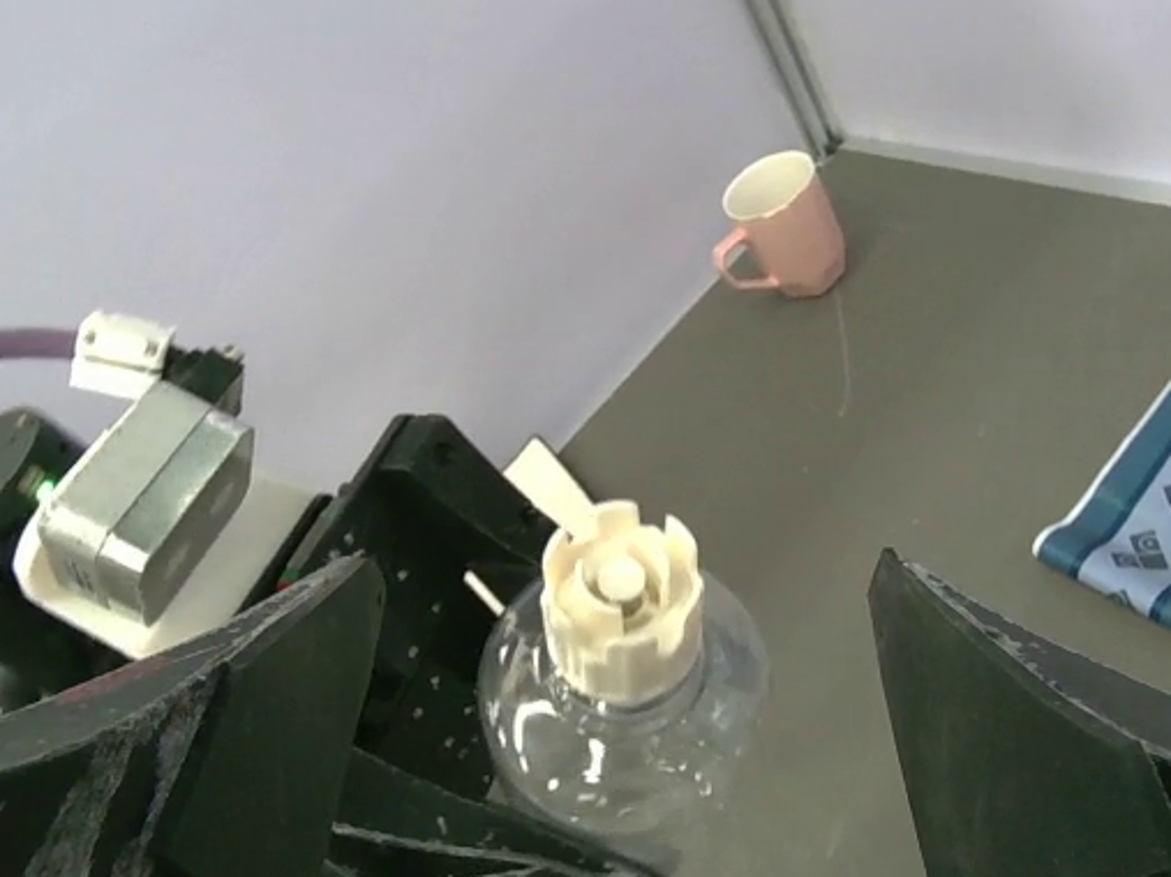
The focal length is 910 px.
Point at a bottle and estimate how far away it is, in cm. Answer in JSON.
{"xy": [627, 663], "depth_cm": 17.4}
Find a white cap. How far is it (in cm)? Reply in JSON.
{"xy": [620, 582], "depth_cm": 17.6}
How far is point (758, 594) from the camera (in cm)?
66.6
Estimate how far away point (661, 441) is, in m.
0.814
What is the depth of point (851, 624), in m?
0.615
